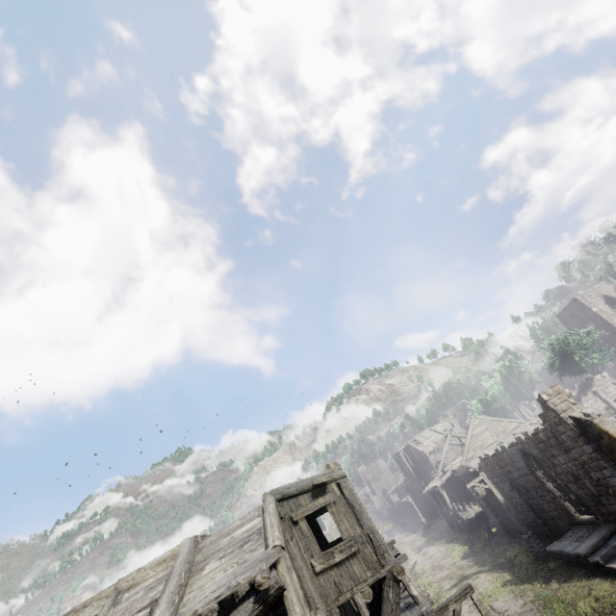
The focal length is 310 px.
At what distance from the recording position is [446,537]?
33.1 metres

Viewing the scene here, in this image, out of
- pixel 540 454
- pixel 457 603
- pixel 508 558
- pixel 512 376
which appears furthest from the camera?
pixel 512 376

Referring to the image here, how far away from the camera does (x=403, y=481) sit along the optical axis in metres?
58.1

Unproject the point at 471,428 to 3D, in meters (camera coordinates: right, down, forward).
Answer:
(17.23, 12.76, 32.53)

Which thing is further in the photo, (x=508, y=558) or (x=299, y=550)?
(x=508, y=558)

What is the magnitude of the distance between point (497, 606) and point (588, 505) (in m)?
6.90

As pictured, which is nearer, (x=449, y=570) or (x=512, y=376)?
(x=449, y=570)

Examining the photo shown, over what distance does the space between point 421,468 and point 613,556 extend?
41.9 metres

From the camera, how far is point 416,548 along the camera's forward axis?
1526 inches

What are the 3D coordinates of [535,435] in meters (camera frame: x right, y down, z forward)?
(12.58, 7.05, 17.02)

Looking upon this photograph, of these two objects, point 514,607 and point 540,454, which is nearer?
point 514,607

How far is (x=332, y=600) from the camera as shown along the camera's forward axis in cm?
804

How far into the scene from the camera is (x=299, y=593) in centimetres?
650

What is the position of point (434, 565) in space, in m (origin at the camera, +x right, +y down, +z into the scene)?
(11.30, 22.99, 27.50)

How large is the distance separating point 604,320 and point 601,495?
29395 mm

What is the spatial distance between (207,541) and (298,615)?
11.9ft

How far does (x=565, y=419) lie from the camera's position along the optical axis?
14.6 metres

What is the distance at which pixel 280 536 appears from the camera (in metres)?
7.25

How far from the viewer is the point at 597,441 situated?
45.3 ft

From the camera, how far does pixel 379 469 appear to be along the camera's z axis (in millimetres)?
78062

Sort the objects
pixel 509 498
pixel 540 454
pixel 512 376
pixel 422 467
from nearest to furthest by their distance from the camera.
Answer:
pixel 540 454, pixel 509 498, pixel 512 376, pixel 422 467

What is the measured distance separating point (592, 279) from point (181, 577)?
54.1m

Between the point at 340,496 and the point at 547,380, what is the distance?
5041cm
